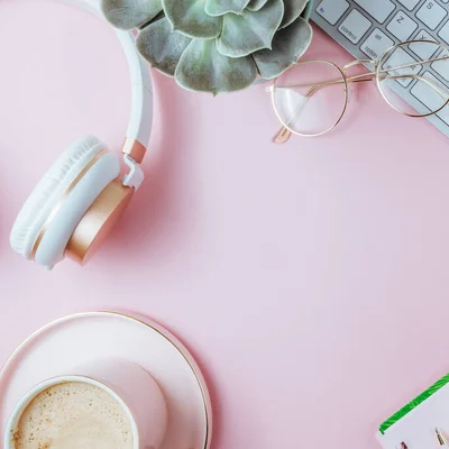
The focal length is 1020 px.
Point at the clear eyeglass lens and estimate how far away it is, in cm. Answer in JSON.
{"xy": [310, 97], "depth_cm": 67.3}
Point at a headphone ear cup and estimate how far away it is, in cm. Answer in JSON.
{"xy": [56, 194], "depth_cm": 60.9}
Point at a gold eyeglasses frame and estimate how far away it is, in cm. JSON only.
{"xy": [365, 78], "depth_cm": 66.3}
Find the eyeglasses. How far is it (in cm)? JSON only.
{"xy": [391, 73], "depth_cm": 65.2}
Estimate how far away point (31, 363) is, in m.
0.663
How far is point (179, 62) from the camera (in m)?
0.584
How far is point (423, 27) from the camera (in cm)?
65.0
